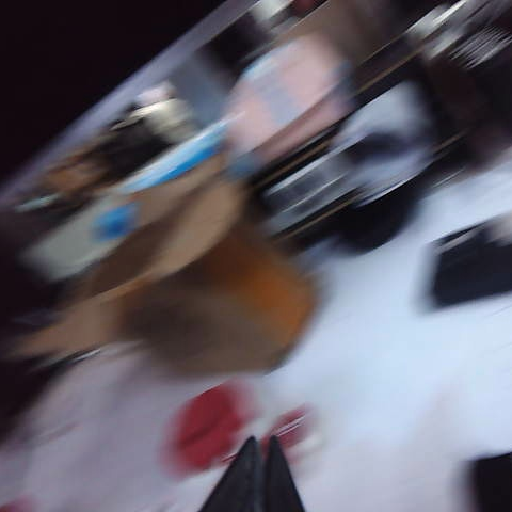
fingertips to the paper box at (220, 288), forward component along the gripper's pointing direction only in inches? 9.8 inches.
L/R offset to the red-capped doll at (208, 426) from the tips in inches? Left 2.2 inches.
Is the paper box at (220, 288) sitting left or right of the fingertips? Left.
How far is the red-capped doll at (208, 426) beyond where the jaws currently end, along the gripper axis in inches? 5.2 inches.
